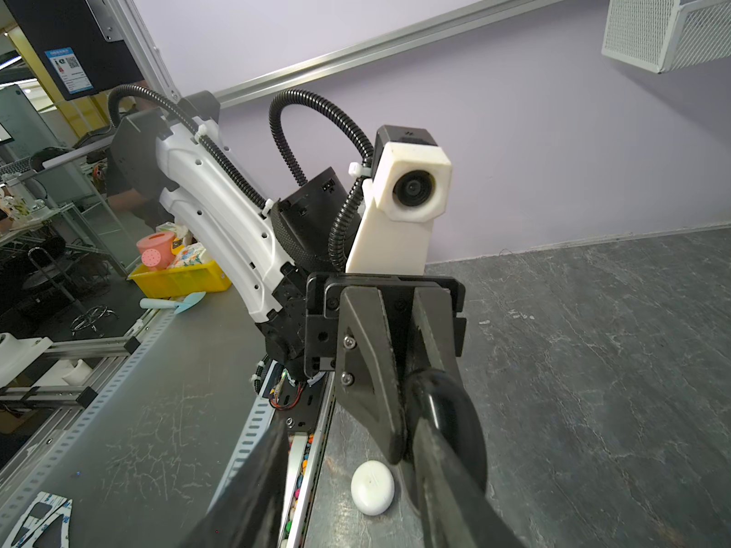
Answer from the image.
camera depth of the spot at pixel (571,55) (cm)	47.8
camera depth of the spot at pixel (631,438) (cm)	34.8
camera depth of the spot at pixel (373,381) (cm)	13.5
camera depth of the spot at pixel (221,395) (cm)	52.5
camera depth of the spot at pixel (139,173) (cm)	31.9
